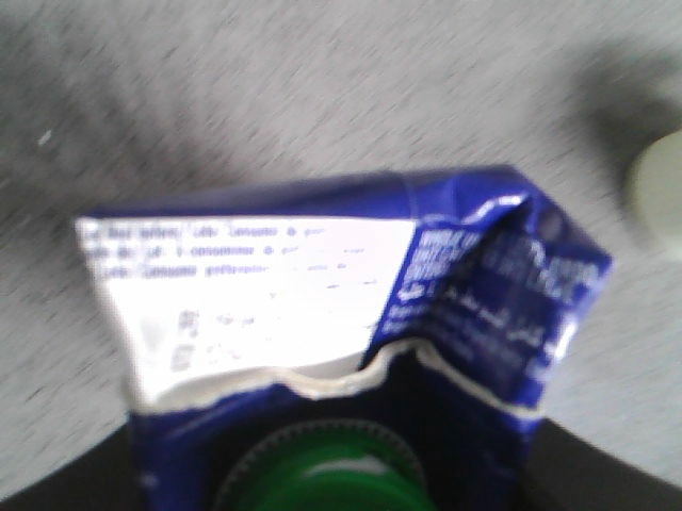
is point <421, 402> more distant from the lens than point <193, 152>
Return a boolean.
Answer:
false
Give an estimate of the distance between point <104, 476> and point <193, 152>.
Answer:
They're about 22.4 cm apart.
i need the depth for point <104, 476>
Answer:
Around 6.9 cm.
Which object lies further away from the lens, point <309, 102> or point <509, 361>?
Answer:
Point <309, 102>, by depth.
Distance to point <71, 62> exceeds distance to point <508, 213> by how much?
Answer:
19.0 cm more distance.
